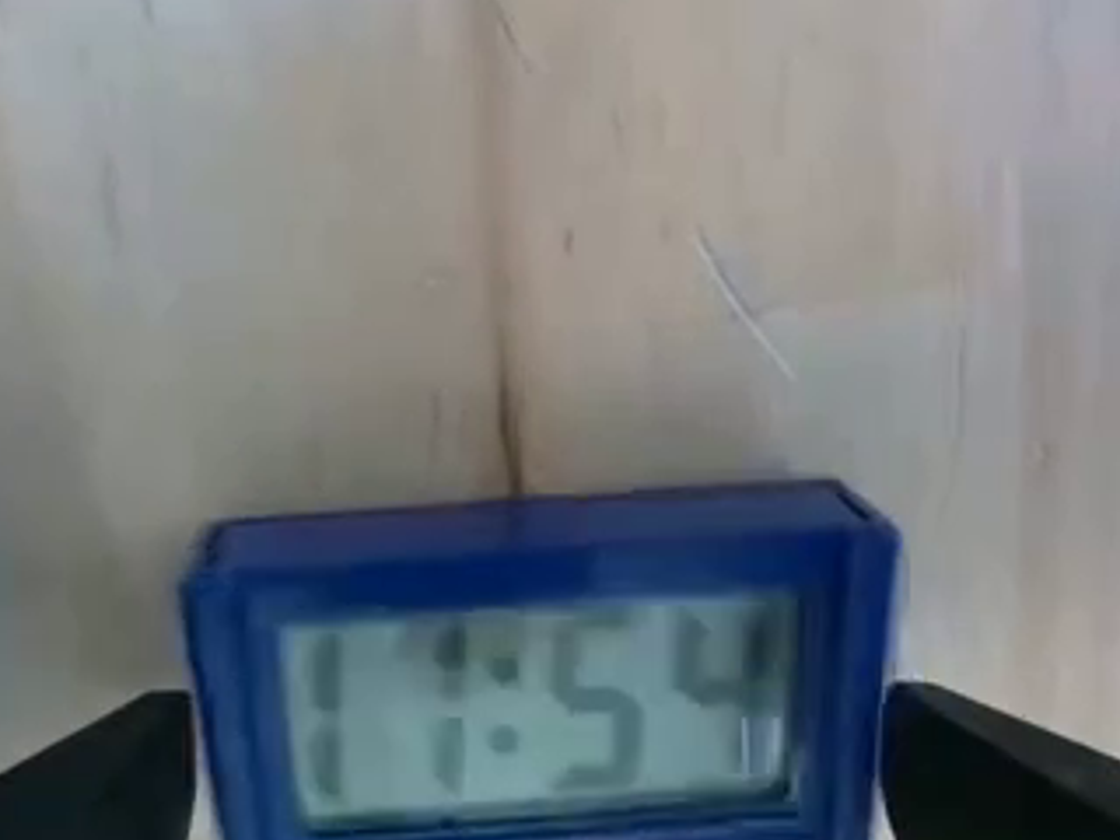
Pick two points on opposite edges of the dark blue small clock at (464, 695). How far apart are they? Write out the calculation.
Physical size ≈ 6.2 cm
Edges: (203, 718), (887, 658)
Size in pixels = √((887 - 203)² + (718 - 658)²) = 687 px
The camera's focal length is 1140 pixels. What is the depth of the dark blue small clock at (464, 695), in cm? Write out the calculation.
Depth = focal length · physical size / size in pixels = 1140 · 6.2 / 687 = 10.3 cm
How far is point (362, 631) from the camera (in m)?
0.10
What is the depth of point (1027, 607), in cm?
12.1
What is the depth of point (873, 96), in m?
0.10
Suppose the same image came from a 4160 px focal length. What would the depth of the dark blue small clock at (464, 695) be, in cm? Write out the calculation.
Depth = focal length · physical size / size in pixels = 4160 · 6.2 / 687 = 37.5 cm
